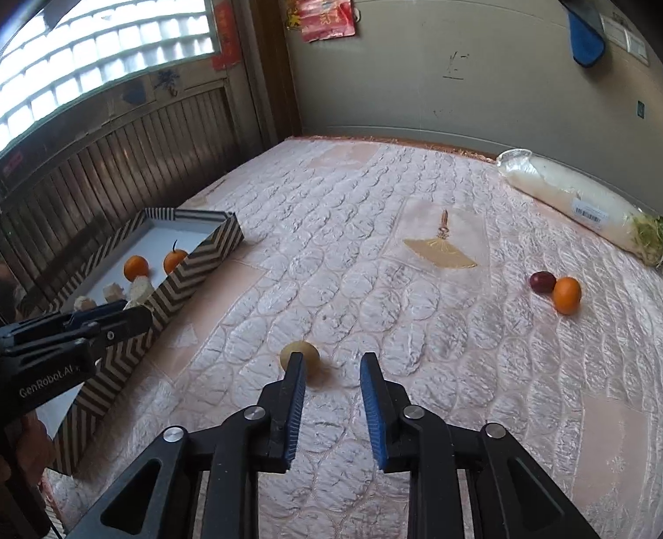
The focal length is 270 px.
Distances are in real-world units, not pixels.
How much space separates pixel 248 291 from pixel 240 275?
2.8 cm

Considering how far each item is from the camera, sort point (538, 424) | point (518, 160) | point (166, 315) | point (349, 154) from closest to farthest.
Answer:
point (538, 424)
point (166, 315)
point (518, 160)
point (349, 154)

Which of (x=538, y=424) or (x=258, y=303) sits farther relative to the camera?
(x=258, y=303)

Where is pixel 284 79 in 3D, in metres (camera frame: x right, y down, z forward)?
(-0.137, -0.581, 0.659)

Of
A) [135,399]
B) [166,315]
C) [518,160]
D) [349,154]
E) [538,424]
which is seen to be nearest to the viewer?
[538,424]

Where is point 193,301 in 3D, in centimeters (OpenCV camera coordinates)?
(-13.2, 2.9, 23.3)

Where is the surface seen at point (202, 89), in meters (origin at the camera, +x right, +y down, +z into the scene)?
(-0.299, -0.436, 0.481)

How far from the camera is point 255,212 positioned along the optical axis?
1.137ft

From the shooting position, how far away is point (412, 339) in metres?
0.180

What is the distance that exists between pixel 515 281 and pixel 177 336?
30.9 cm

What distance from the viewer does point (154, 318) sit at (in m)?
0.198

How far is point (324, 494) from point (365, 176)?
0.392 meters

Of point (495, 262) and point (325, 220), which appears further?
point (325, 220)

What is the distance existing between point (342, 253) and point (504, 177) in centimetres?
30.3

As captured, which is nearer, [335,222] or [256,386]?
[256,386]

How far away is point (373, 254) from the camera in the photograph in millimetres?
252

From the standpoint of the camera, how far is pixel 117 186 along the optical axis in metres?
0.387

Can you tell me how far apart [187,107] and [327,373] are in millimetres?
633

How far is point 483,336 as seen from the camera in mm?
173

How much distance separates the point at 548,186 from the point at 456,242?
0.198 m

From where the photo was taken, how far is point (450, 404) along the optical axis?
0.458ft

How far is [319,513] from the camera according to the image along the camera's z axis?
10.0 cm

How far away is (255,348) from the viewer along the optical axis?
0.189 m
